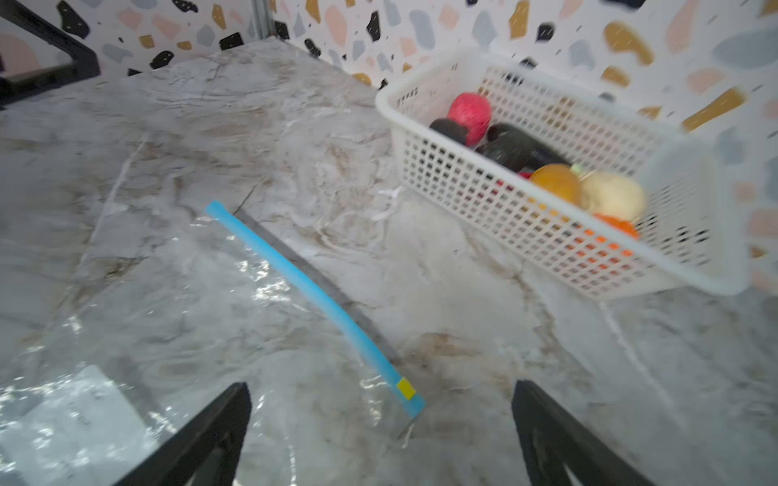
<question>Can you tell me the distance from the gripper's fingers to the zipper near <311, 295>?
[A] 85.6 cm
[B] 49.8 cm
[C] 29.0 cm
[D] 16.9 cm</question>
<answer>[D]</answer>
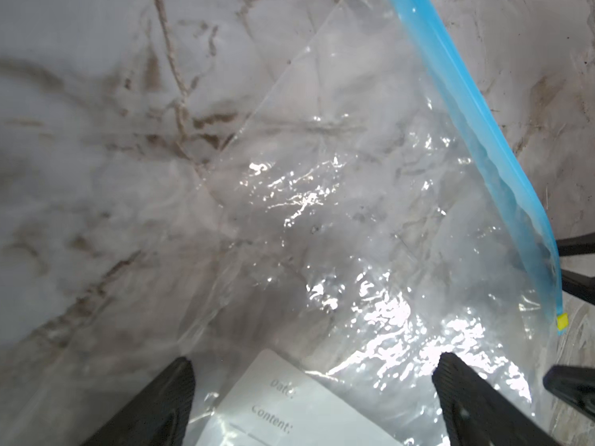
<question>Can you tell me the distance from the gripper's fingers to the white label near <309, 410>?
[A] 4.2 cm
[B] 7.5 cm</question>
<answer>[A]</answer>
